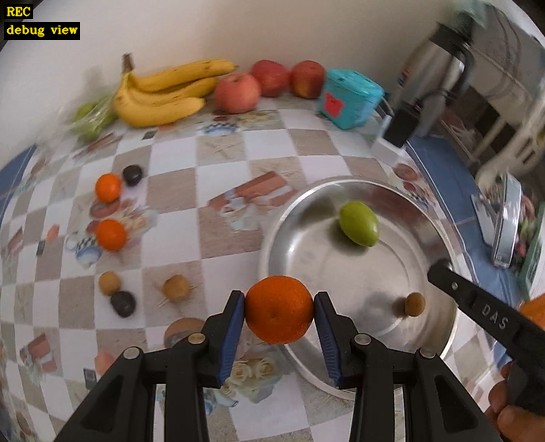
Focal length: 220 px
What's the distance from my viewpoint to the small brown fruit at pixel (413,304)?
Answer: around 18.6 centimeters
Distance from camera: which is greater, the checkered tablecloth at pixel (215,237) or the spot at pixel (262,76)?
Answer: the spot at pixel (262,76)
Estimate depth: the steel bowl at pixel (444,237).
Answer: around 21.8 centimeters
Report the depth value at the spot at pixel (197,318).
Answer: around 18.3 centimeters
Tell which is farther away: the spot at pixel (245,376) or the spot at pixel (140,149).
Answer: the spot at pixel (140,149)
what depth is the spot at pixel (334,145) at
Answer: around 31.5 centimeters
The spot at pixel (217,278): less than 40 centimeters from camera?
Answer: yes
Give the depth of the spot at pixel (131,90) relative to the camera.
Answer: around 28.7 centimeters
